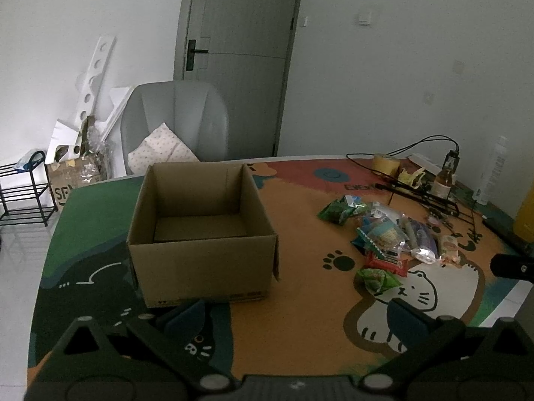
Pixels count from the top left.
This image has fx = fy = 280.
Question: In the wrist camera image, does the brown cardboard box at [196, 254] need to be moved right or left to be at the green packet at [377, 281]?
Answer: right

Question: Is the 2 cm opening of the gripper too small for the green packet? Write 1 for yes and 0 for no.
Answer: 1

